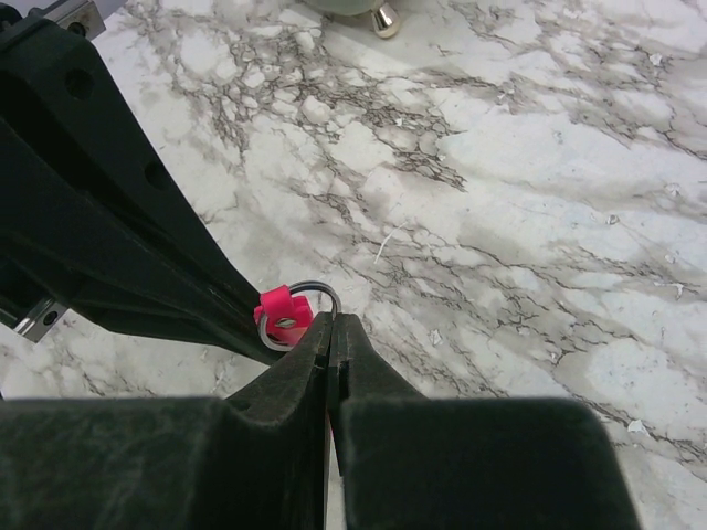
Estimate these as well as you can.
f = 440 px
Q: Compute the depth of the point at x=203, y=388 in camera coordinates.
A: 31.7 centimetres
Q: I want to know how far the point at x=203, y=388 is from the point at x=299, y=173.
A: 19.1 centimetres
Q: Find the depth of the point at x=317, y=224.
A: 35.1 centimetres
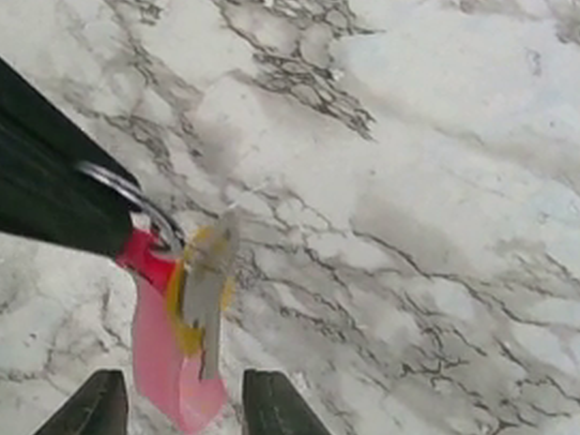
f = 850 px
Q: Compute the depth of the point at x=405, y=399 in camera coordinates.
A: 33.0 centimetres
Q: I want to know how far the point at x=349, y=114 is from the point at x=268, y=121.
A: 3.7 centimetres
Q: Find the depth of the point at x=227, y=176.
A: 37.7 centimetres
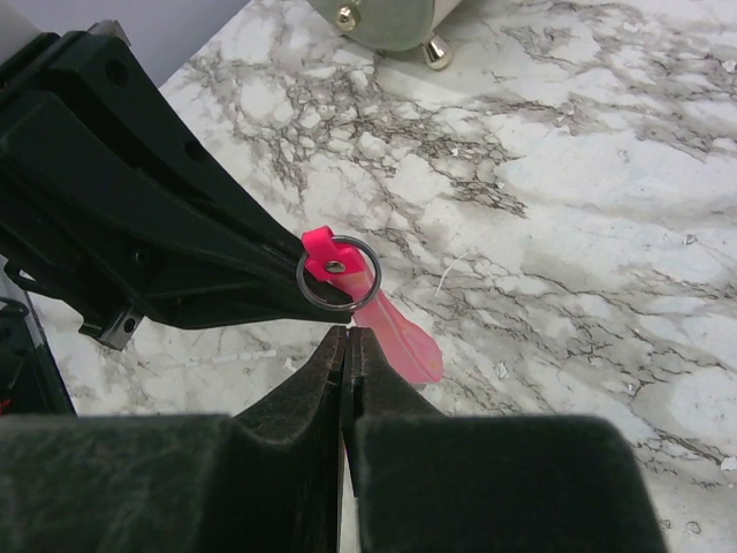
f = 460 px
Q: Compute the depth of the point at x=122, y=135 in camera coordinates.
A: 14.1 centimetres
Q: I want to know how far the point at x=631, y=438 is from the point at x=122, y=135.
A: 28.1 centimetres
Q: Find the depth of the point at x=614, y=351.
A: 27.1 centimetres
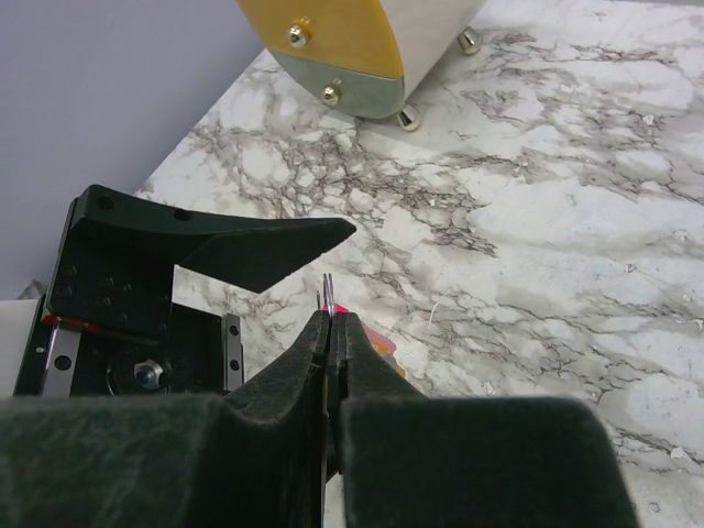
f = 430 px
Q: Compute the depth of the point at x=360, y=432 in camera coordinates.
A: 3.3 centimetres
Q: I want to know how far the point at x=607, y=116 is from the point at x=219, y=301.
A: 44.5 centimetres
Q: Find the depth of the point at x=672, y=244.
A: 33.0 centimetres
